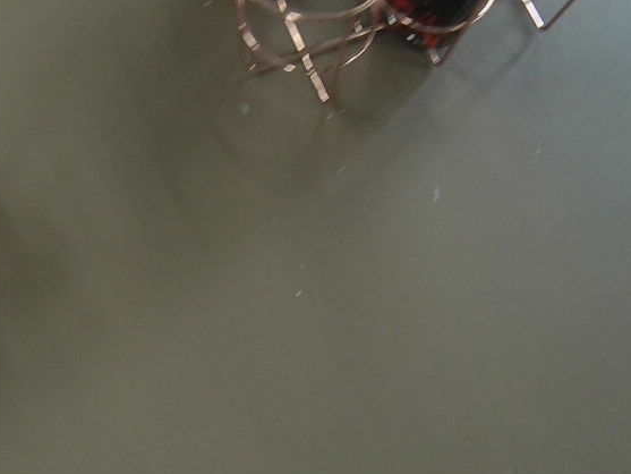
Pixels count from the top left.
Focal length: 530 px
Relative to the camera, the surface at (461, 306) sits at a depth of 36 cm.
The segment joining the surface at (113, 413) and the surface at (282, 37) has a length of 28 cm.
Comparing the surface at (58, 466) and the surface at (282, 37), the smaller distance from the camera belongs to the surface at (58, 466).
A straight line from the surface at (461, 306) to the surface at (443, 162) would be 10 cm long.
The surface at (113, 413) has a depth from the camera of 33 cm.
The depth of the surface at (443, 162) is 38 cm.
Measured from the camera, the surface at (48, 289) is 34 cm away.
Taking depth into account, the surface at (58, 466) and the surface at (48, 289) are 11 cm apart.
